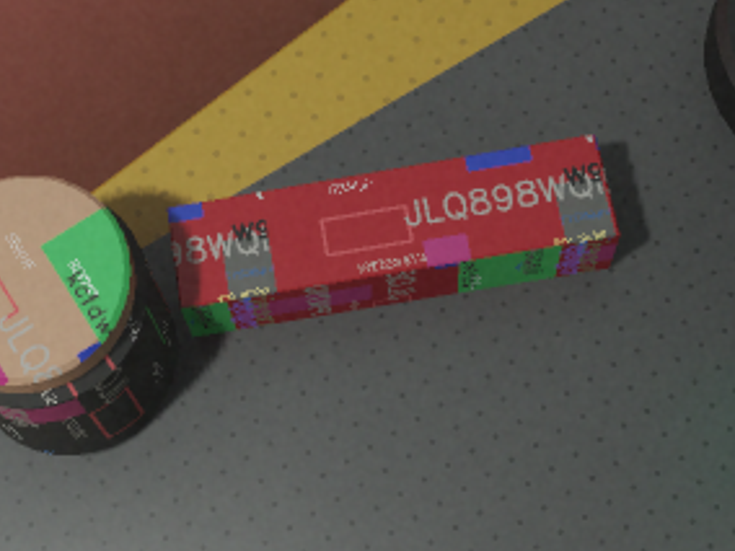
From where the picture was taken, the box at [394, 236] is about 608 mm away.
From where the picture was taken, the point at [78, 443] is about 600 mm away.
From where the picture was taken, the jar at [45, 314] is about 537 mm away.
From where the picture was taken, the point at [226, 45] is about 1106 mm away.
